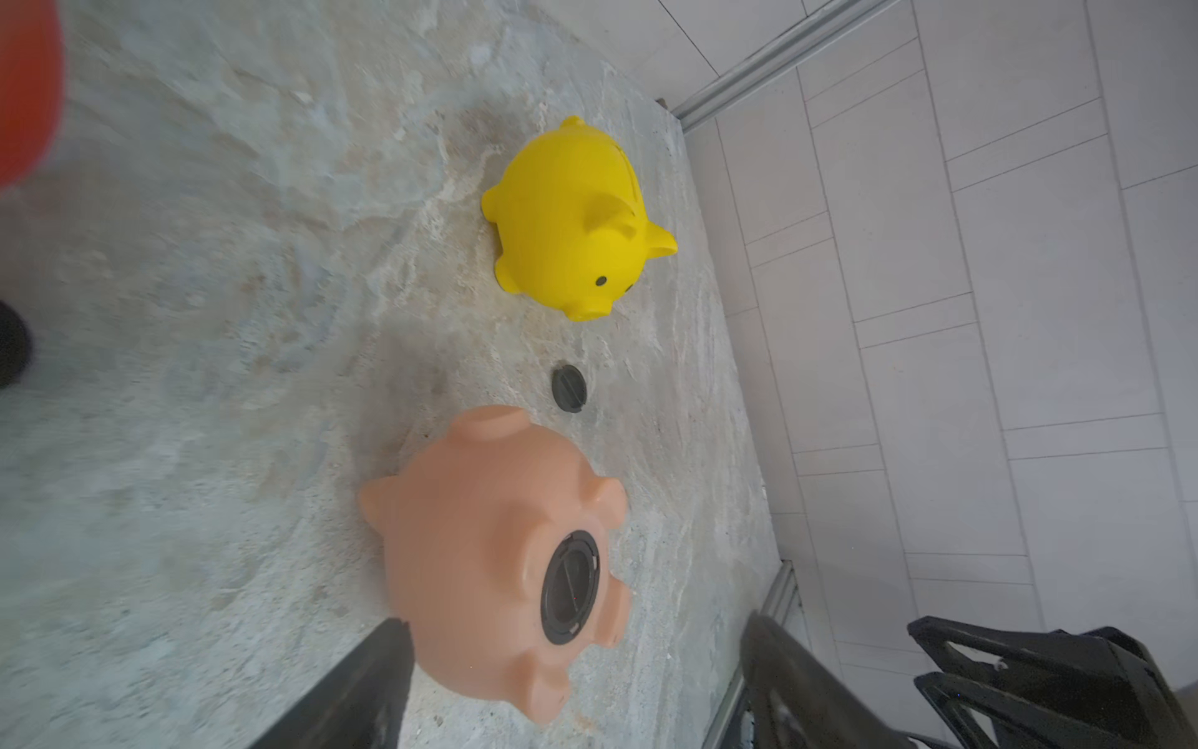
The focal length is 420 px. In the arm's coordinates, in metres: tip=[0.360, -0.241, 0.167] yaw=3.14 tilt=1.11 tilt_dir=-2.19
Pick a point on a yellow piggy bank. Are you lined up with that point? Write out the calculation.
Yellow piggy bank: at (580, 238)
Spot straight below the gripper: (325, 596)
Gap right in the image: about 0.079 m
Gap up in the image: about 0.185 m
Image right, in the arm's axes = (cos(yaw), sin(yaw)) = (cos(3.14), sin(3.14)) = (-1.000, 0.002)
Image up, in the arm's axes = (-sin(yaw), cos(yaw)) = (-0.002, -1.000)
Move = gap right * image right + gap up * image up = 0.079 * (-1.000, 0.002) + 0.185 * (-0.002, -1.000) = (-0.079, -0.185) m
New position = tip + move = (0.360, -0.241) + (-0.079, -0.185) = (0.281, -0.426) m
Length of the move = sqrt((-0.079)^2 + (-0.185)^2) = 0.201 m
Lined up (within 0.02 m)? 0.201 >= 0.02, so no
